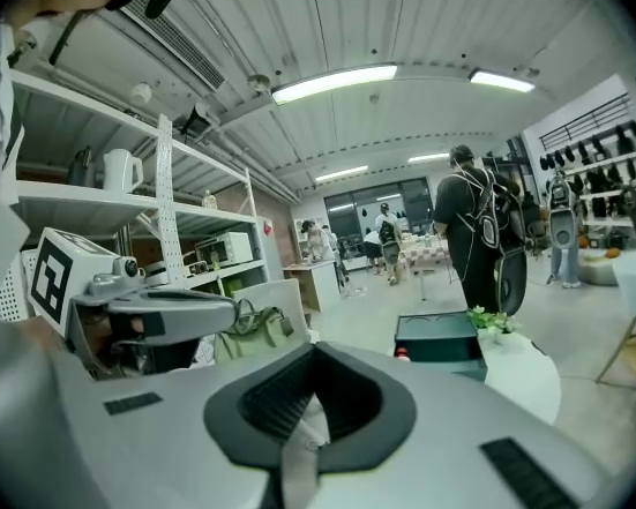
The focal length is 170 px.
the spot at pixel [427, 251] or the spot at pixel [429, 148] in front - The spot at pixel [427, 251].
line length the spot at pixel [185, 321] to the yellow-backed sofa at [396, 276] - Yellow-backed sofa not found.
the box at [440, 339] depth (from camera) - 0.40m.
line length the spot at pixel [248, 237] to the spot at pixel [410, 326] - 1.57m.
